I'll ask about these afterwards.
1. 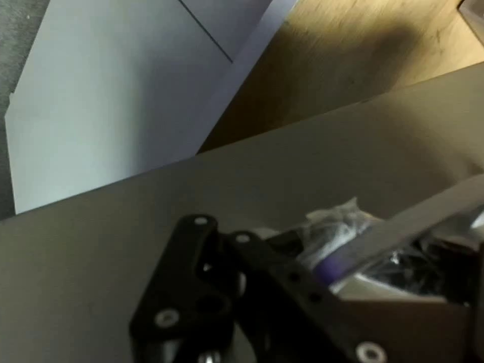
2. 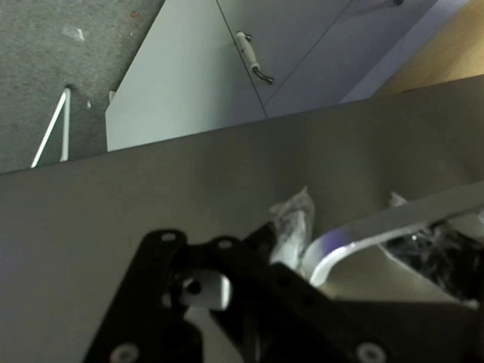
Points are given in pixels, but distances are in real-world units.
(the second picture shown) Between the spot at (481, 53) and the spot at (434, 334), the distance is 35.2 centimeters.
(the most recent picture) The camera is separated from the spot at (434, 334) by 8.1 centimeters.
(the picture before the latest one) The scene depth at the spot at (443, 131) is 21.0 centimeters.
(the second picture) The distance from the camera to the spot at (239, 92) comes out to 49.7 centimeters.
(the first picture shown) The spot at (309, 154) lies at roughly 20.0 centimeters from the camera.
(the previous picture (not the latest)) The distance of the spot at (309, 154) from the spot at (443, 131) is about 8.4 centimeters.
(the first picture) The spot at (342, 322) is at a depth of 7.5 centimeters.
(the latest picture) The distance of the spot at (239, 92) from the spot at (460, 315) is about 44.1 centimeters.
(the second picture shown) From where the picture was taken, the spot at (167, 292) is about 9.7 centimeters away.
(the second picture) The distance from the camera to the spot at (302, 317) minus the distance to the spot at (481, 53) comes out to -25.7 centimeters.
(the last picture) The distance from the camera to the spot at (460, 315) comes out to 8.7 centimeters.
